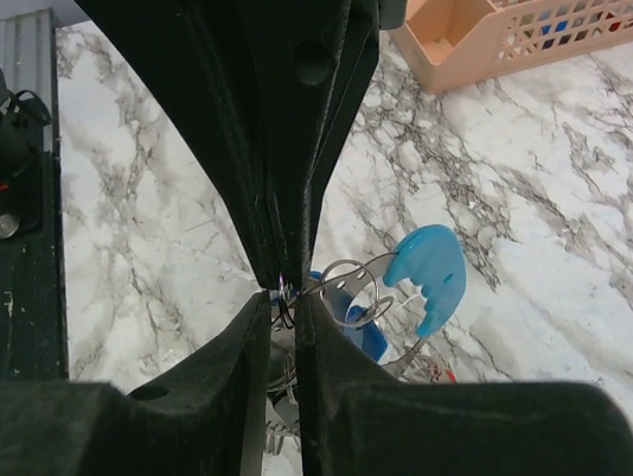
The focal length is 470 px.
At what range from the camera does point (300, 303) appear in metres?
0.13

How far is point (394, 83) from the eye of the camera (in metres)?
0.55

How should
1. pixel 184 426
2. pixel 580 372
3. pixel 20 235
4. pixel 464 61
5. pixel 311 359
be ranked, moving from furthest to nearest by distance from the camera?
pixel 464 61 → pixel 20 235 → pixel 580 372 → pixel 311 359 → pixel 184 426

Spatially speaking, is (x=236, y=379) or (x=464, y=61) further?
(x=464, y=61)

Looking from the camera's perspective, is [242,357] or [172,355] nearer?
[242,357]

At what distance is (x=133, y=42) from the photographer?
0.08 metres

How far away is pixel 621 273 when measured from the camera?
413 millimetres

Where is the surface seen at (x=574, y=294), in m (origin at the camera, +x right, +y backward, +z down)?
(0.223, -0.406, 0.049)

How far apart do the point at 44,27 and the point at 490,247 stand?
25.86 inches

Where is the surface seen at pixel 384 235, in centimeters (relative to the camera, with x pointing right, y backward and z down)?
(6.5, -44.6, -0.2)

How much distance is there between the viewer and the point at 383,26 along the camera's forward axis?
0.14 meters

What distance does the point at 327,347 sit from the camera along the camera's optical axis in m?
0.10

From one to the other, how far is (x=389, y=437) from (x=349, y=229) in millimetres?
421

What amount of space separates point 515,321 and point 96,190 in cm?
43.4

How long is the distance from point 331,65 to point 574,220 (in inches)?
16.95

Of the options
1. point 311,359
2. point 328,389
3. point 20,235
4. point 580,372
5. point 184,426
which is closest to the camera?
point 184,426

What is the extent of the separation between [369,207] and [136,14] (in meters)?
0.40

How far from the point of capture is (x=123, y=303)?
42.6 cm

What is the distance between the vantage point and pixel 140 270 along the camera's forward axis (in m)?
0.44

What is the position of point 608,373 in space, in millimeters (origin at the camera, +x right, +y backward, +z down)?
(232, -371, 107)

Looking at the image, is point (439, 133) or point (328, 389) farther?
point (439, 133)

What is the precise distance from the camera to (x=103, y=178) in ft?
1.65

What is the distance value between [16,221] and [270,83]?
1.600 feet
